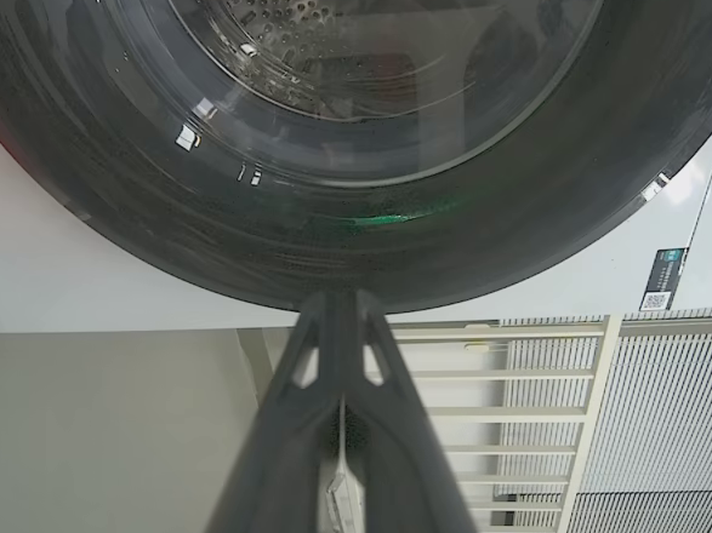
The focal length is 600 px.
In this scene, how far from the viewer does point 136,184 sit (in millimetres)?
391

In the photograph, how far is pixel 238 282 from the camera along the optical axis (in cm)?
43.0

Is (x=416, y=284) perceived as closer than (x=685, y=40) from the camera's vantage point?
No

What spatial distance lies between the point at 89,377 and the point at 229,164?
62.8cm

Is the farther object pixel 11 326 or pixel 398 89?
pixel 11 326

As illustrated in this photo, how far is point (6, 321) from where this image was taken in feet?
1.737

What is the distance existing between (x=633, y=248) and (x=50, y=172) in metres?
0.420

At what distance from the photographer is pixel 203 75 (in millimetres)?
399

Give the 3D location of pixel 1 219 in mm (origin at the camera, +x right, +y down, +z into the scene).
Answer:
(-276, -36, 453)

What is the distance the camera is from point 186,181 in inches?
15.64

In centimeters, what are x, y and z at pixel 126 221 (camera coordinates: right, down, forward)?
(-15.7, -3.1, 40.3)

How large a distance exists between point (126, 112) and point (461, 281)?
9.89 inches

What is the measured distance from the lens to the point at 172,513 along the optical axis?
119.1 centimetres

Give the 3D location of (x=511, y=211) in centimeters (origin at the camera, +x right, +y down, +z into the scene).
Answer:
(10.3, -3.7, 39.6)

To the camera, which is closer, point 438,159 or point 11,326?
point 438,159

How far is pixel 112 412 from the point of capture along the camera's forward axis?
96.5 centimetres

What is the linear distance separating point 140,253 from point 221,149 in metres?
0.094

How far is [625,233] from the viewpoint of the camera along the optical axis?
447 millimetres

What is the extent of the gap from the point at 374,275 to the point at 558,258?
4.95 inches

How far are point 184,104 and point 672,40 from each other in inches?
12.04

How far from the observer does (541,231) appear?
39.6 cm
